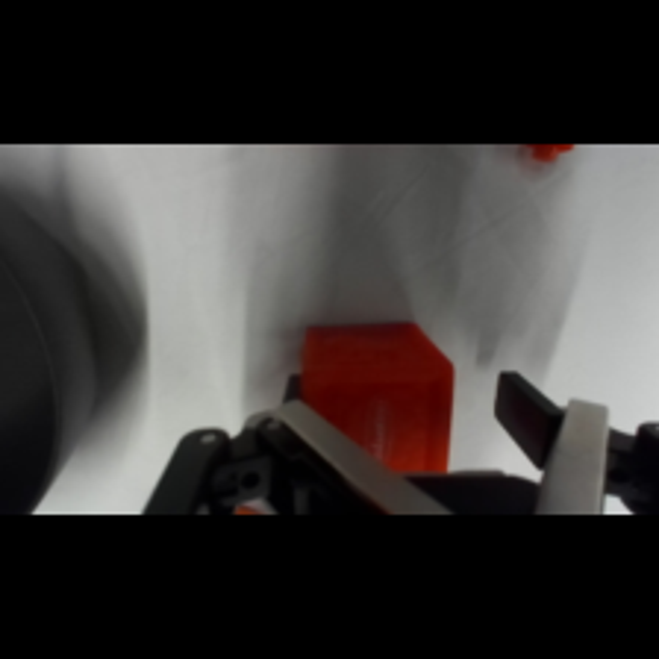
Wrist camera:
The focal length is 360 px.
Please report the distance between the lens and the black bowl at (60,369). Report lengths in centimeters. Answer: 11.5 centimeters
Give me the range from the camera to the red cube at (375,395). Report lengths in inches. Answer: 5.2 inches
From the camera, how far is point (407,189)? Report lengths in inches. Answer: 6.3 inches
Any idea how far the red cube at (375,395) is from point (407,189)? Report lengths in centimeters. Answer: 9.4 centimeters
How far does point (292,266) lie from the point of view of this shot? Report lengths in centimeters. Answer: 16.7 centimeters
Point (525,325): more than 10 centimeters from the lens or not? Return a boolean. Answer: true
